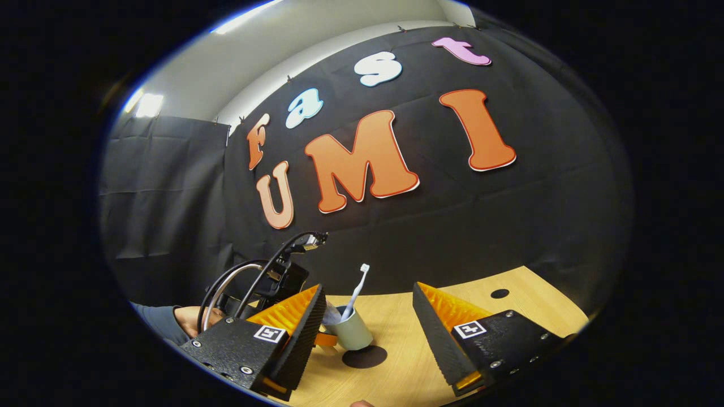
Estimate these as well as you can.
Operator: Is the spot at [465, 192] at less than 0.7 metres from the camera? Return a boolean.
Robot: true
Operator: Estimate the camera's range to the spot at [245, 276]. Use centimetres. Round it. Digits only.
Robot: 67
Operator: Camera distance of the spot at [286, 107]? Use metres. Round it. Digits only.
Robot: 0.71
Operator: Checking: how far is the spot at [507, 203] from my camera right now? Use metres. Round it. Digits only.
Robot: 0.38
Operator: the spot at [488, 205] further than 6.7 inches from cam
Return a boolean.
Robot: true
